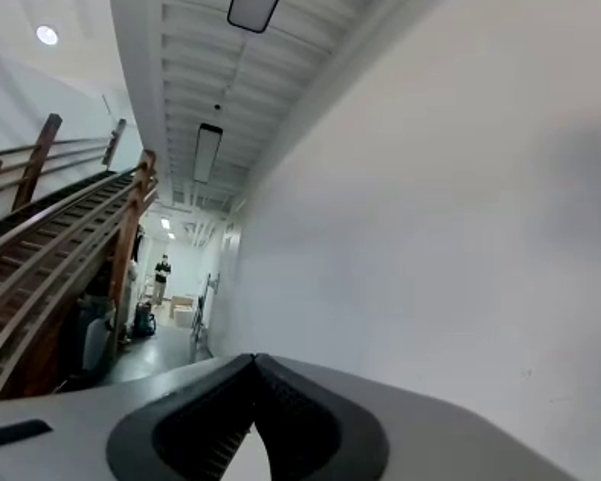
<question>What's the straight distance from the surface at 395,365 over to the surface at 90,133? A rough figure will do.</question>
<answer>About 450 cm apart.</answer>
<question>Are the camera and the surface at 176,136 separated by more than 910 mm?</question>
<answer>Yes.</answer>
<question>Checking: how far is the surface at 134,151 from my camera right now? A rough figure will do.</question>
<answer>Roughly 359 cm from the viewpoint.</answer>
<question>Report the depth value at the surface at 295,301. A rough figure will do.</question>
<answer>It's about 114 cm away.</answer>
